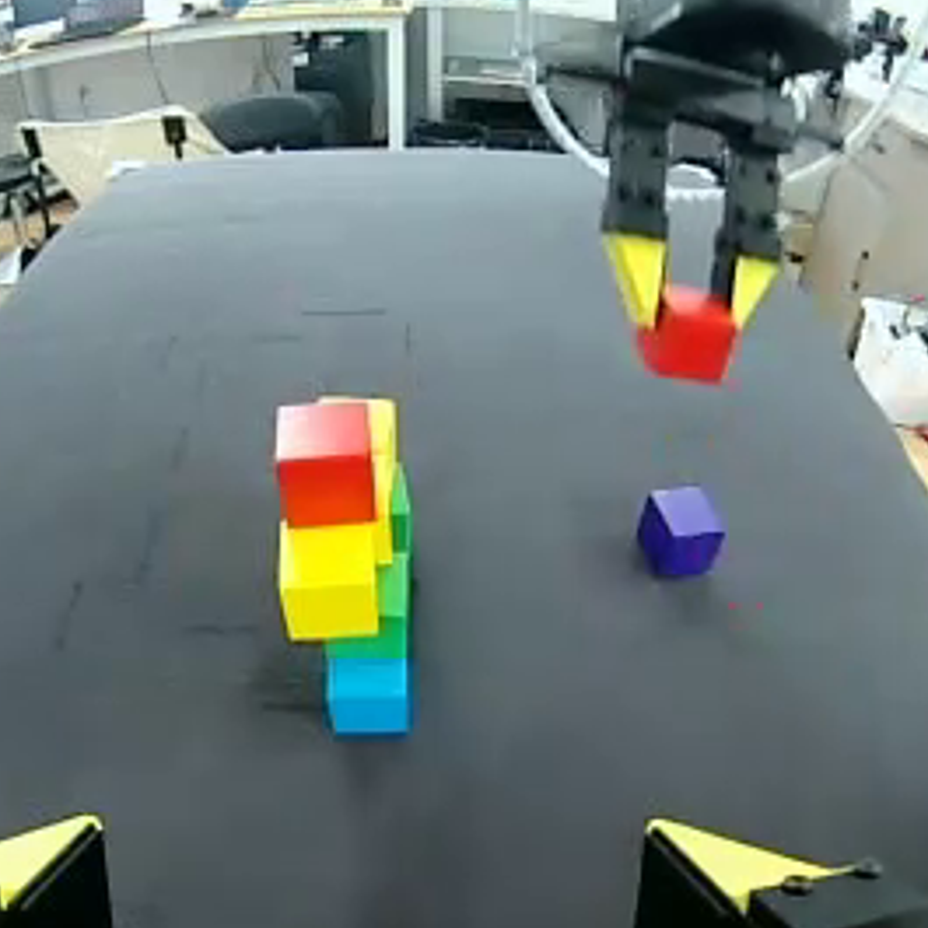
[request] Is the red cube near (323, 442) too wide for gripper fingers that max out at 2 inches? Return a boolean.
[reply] false
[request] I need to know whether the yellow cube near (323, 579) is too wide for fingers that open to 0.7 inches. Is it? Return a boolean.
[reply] true
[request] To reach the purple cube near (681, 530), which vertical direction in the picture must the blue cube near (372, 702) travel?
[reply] up
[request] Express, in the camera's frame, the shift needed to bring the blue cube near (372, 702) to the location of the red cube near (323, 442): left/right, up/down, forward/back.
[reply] left 0.6 inches, up 3.5 inches, back 1.9 inches
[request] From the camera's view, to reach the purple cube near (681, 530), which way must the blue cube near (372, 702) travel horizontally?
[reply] right
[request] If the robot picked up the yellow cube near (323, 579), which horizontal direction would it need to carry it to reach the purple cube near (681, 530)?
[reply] right
